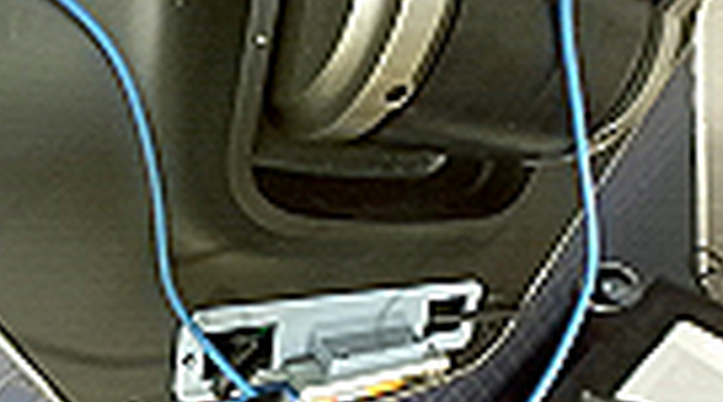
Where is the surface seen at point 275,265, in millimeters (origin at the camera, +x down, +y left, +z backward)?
(33, 44, -245)

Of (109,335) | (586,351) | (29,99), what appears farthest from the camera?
(586,351)

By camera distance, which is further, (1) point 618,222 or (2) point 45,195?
(1) point 618,222

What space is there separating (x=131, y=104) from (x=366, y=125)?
0.09 metres

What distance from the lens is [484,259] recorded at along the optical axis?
13.65 inches

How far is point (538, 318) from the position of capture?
1.13 metres

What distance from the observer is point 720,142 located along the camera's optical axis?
1.20 meters

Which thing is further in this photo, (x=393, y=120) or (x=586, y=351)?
(x=586, y=351)

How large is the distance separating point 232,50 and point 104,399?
16.6cm

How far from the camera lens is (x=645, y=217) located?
49.79 inches

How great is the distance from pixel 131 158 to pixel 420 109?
11.9 centimetres

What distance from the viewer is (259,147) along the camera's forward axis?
265 mm

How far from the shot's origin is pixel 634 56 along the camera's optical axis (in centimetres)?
21.9

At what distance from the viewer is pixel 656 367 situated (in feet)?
3.12

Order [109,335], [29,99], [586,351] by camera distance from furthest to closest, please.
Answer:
[586,351] → [109,335] → [29,99]

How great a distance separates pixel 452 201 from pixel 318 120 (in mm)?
157

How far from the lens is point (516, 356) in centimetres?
113.8

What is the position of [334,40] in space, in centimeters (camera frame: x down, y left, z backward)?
(-5.3, 0.9, -16.0)

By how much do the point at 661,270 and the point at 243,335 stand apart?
1555 millimetres

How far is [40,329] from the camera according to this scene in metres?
0.19

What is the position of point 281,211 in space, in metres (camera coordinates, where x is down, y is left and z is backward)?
(0.005, 0.036, -0.214)

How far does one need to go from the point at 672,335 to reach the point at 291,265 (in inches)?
39.83

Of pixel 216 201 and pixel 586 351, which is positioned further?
pixel 586 351
